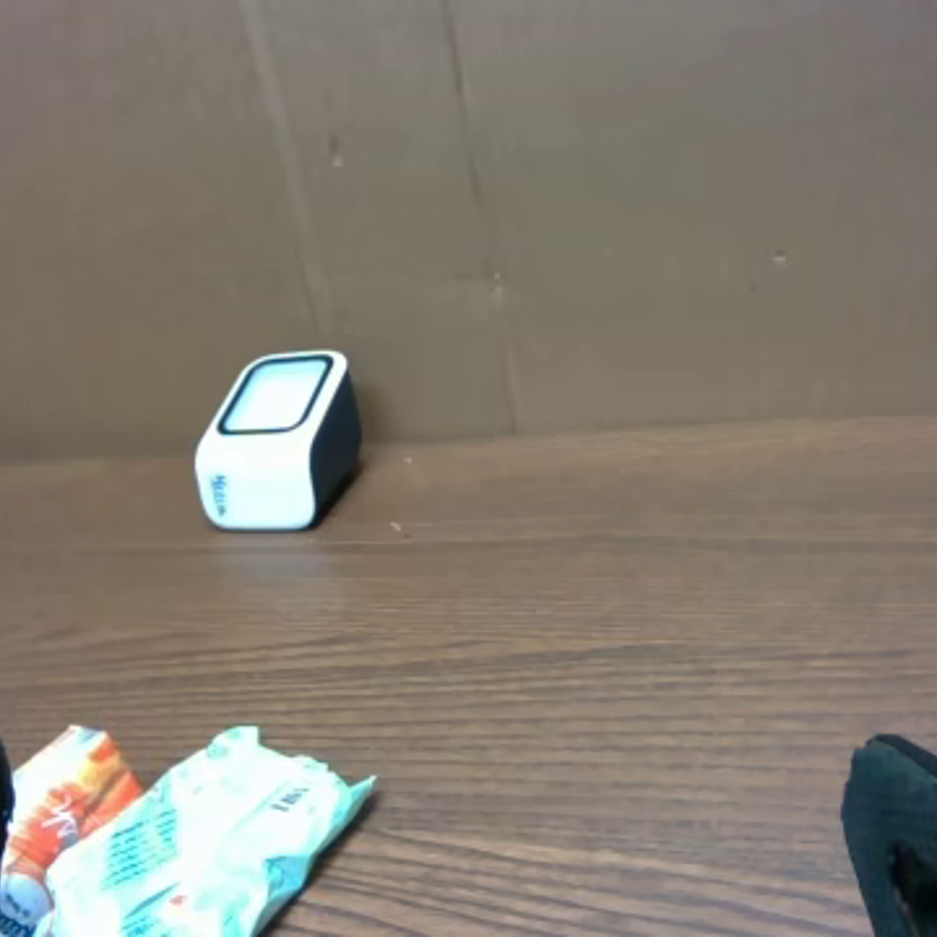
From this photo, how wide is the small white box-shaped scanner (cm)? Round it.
Probably around 11 cm.
